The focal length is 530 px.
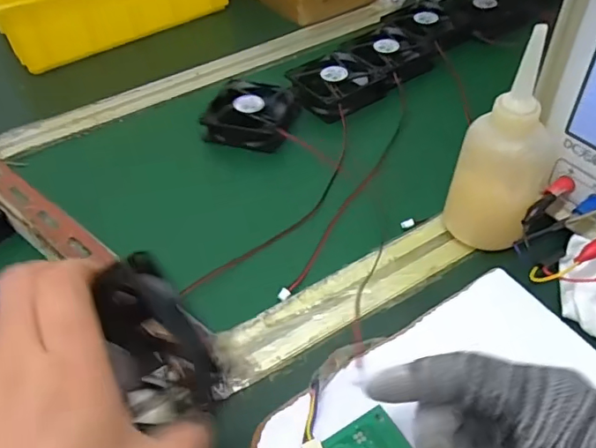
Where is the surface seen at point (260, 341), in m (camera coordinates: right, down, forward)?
(-0.026, 0.081, 0.366)

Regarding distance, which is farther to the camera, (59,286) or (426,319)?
(426,319)

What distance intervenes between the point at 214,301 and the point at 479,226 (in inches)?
8.42

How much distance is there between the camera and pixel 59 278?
223 mm

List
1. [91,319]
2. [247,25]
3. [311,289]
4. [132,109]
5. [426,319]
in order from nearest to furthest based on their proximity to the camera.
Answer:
[91,319]
[426,319]
[311,289]
[132,109]
[247,25]

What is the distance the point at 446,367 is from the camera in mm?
243

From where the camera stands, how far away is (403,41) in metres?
0.605

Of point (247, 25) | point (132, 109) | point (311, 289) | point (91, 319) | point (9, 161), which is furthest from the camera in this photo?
point (247, 25)

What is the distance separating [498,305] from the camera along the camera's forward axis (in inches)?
14.02

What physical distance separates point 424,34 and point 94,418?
1.790ft

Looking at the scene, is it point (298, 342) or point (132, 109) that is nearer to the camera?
point (298, 342)

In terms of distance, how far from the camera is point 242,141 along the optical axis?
1.716 ft

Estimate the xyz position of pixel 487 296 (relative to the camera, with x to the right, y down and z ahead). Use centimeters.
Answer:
(12.8, 4.9, 36.0)

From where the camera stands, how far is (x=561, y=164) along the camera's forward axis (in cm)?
39.2

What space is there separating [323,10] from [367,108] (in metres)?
0.185

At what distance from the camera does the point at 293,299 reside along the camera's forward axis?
15.44 inches

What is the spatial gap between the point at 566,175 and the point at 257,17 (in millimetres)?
527

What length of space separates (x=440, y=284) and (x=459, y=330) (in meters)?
0.055

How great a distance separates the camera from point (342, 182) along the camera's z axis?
1.565 feet

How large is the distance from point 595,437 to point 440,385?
63 millimetres

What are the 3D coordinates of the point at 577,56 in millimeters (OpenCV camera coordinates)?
(182, -109, 346)

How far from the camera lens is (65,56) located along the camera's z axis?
62.7 centimetres

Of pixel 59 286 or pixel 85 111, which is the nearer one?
pixel 59 286
